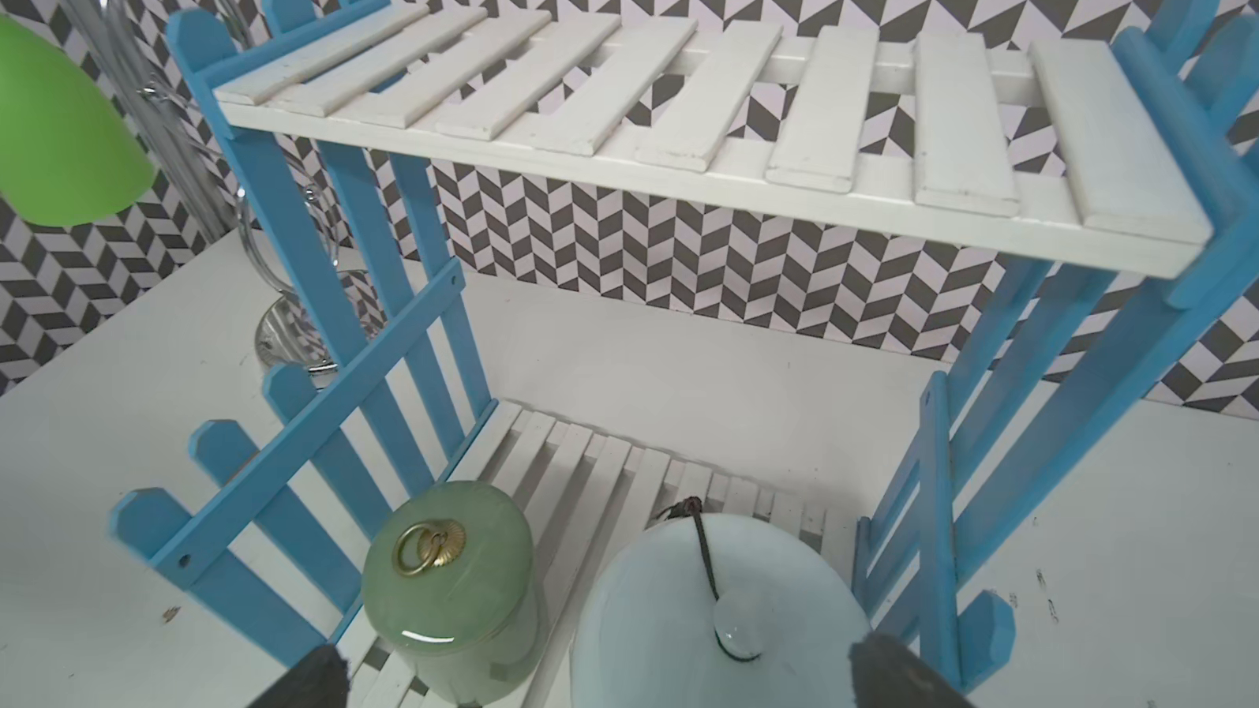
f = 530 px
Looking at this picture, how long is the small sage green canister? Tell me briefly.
11.0 cm or so.

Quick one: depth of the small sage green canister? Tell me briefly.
Maybe 24.1 cm.

